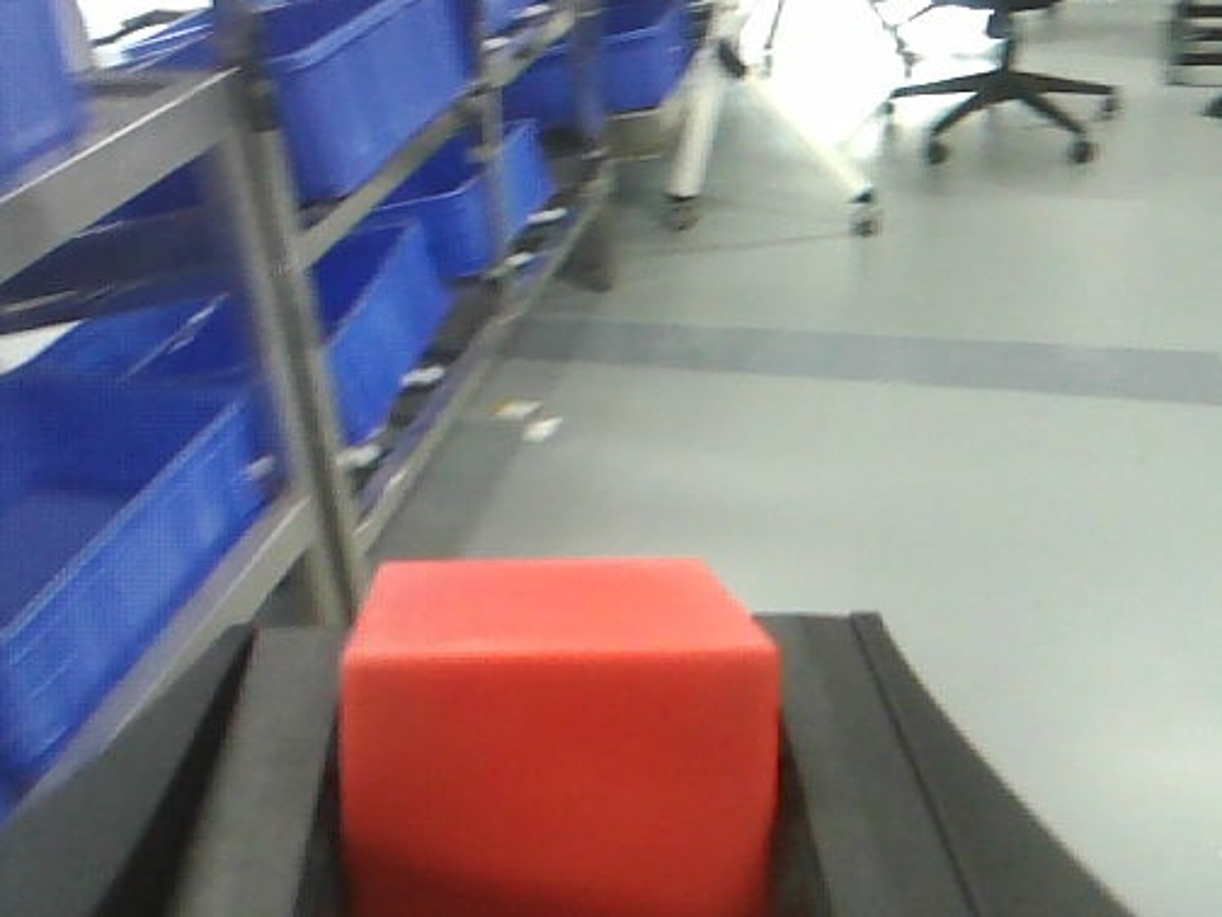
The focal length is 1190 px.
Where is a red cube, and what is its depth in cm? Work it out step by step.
Location: (563, 724)
Edges: (343, 796), (774, 796)
Apparent size = 774 - 343 = 431 px
Physical size ≈ 3.2 cm
Depth = focal length × physical size / apparent size = 1190 × 3.2 / 431 = 8.8 cm
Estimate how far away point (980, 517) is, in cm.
184.4
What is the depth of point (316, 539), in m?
1.401
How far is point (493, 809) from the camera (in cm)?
8.9
